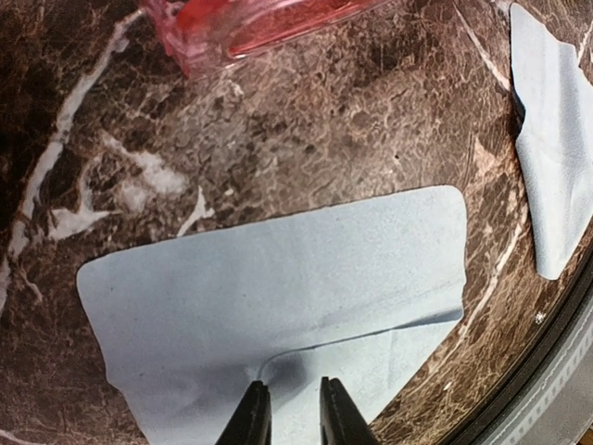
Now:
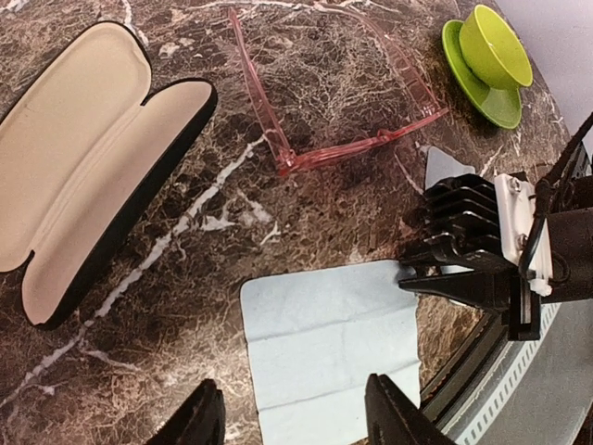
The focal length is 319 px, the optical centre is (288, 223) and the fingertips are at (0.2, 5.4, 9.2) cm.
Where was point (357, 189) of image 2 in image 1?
[389, 82]
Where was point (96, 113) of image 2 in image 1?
out of view
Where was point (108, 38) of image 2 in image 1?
out of view
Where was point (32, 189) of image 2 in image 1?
out of view
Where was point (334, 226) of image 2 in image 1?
[342, 173]
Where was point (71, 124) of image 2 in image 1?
out of view
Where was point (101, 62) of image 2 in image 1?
out of view
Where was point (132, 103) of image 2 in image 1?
out of view
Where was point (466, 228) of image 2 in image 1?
out of view
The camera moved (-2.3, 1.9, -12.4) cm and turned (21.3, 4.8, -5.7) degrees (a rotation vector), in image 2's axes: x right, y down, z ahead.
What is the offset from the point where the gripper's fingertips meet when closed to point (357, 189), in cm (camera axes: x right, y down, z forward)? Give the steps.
Match in image 1: (389, 82)
Lens distortion: too large to triangulate
Estimated depth ~ 22.9 cm
Right of the camera = (x - centre x) * depth / focal length = (357 - 288) * 22.9 / 319 = 5.0 cm
Down from the camera = (y - centre y) * depth / focal length = (189 - 223) * 22.9 / 319 = -2.4 cm
From the fingertips = (right, down, depth) - fingertips = (5.0, -2.4, 22.9) - (0.2, 5.4, 9.2) = (4.8, -7.8, 13.7) cm
If I closed now, would that point be between the fingertips? no
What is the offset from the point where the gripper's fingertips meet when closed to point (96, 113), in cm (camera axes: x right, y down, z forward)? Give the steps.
Match in image 1: out of view, so can't triangulate
Estimated depth ~ 15.6 cm
Right of the camera ~ -11.3 cm
Down from the camera ~ -6.5 cm
From the fingertips = (right, down, depth) - fingertips = (-11.3, -6.5, 15.6) - (0.2, 5.4, 9.2) = (-11.5, -11.9, 6.4) cm
If I closed now, would that point be between the fingertips? no
